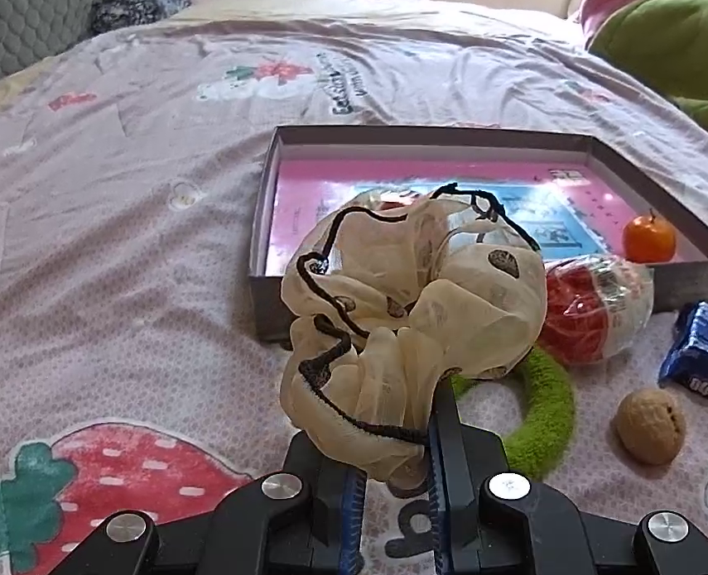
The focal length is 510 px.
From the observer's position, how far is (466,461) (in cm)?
8.8

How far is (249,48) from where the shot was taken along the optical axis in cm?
72.8

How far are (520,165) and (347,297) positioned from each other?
14.30 inches

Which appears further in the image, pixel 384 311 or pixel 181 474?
pixel 181 474

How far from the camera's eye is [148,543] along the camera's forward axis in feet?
0.215

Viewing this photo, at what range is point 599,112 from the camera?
0.583 metres

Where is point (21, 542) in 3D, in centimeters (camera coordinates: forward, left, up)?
(14.4, 12.6, -9.6)

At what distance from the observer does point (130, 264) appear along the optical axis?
0.949 ft

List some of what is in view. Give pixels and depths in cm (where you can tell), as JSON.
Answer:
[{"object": "gauzy cream scrunchie", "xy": [409, 317]}, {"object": "strawberry-print bedsheet", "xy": [37, 226], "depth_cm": 32.0}]

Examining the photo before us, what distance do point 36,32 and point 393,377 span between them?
1.156 m

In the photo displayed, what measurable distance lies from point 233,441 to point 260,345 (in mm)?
60

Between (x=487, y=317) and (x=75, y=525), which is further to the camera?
(x=75, y=525)

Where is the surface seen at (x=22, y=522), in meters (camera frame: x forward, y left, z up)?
(0.150, 0.127, -0.090)

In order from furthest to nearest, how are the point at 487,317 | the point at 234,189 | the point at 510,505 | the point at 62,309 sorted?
the point at 234,189 > the point at 62,309 > the point at 487,317 > the point at 510,505

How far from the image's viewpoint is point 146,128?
0.467m

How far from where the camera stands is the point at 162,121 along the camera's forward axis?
1.595ft

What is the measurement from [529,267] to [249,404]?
13.9 centimetres

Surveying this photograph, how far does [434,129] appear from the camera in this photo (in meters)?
0.430
